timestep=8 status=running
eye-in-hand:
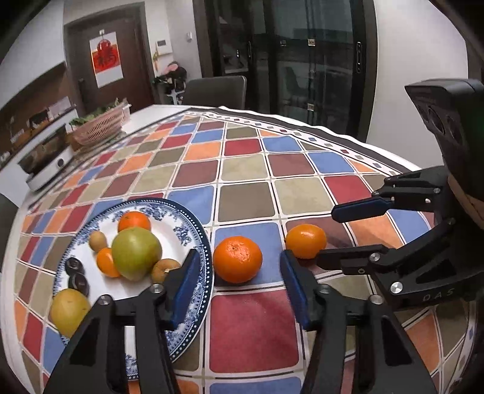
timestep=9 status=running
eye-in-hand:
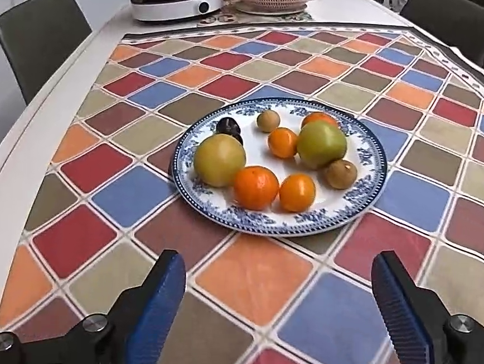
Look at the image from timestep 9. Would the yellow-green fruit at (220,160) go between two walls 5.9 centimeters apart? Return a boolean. true
